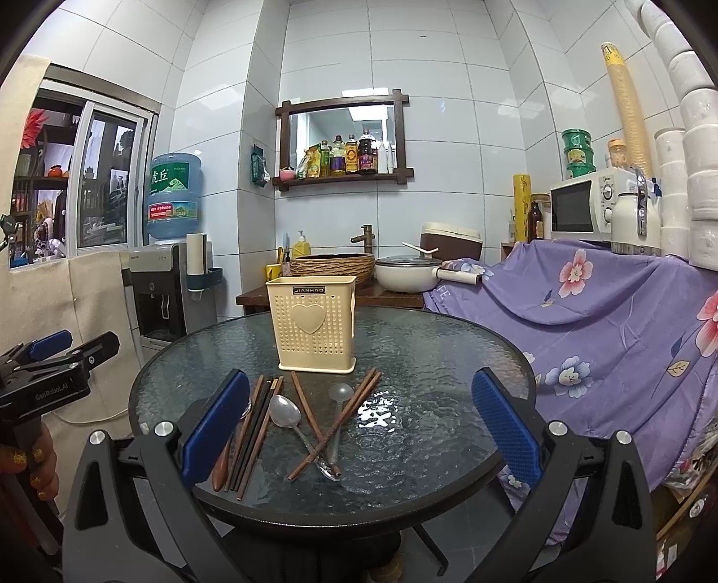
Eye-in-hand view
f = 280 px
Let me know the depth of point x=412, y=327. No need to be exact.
Roughly 0.69m from the viewpoint.
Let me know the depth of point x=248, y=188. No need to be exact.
Roughly 1.21m from the viewpoint.
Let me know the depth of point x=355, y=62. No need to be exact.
Roughly 1.28m from the viewpoint.
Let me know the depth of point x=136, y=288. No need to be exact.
Roughly 0.96m from the viewpoint.
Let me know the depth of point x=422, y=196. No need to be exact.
Roughly 1.40m from the viewpoint.
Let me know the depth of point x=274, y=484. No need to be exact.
Roughly 0.21m from the viewpoint.
